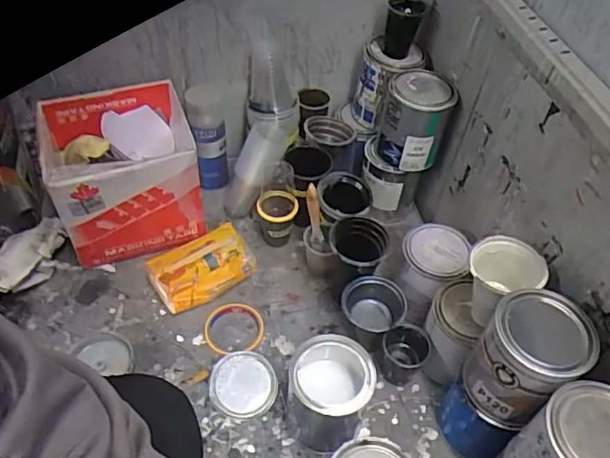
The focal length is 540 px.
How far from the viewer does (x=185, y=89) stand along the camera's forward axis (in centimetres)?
100.6

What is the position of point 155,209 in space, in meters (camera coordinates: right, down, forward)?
(-0.248, -0.032, 0.895)

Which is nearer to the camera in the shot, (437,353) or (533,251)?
(533,251)

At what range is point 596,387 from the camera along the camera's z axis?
0.545 meters

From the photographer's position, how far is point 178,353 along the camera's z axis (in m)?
0.845

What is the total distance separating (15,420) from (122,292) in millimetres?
636

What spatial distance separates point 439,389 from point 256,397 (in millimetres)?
276

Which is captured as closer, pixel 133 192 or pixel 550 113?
pixel 550 113

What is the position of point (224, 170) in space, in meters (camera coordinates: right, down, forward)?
(-0.165, -0.120, 1.106)

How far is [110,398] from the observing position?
0.365 m

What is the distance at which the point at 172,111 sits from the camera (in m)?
0.987

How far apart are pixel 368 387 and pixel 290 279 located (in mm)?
309

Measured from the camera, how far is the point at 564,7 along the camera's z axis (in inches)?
24.23

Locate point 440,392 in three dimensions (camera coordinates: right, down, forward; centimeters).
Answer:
(20.4, 24.7, 81.4)

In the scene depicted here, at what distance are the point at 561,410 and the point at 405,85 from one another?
0.570 metres

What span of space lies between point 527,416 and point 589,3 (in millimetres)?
456

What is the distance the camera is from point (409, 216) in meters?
1.038

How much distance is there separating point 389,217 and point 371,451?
512 millimetres

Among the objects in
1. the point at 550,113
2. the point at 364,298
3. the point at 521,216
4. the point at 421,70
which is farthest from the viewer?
the point at 421,70

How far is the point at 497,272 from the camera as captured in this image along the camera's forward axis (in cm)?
70.2

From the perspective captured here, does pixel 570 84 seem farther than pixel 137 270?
No

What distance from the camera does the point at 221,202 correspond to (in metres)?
1.063

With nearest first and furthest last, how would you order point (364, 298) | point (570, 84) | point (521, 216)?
point (570, 84)
point (521, 216)
point (364, 298)
